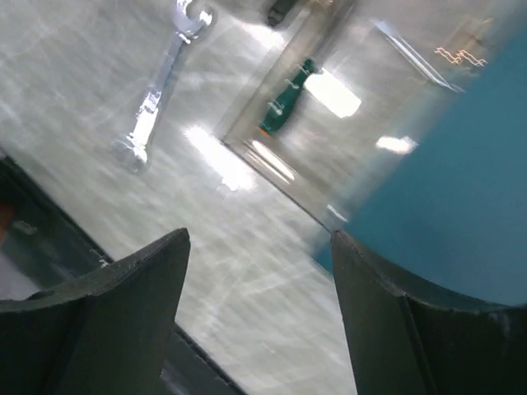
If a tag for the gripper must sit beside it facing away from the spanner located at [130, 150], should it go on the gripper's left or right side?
Right.
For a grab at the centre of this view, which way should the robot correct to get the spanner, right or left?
Left.
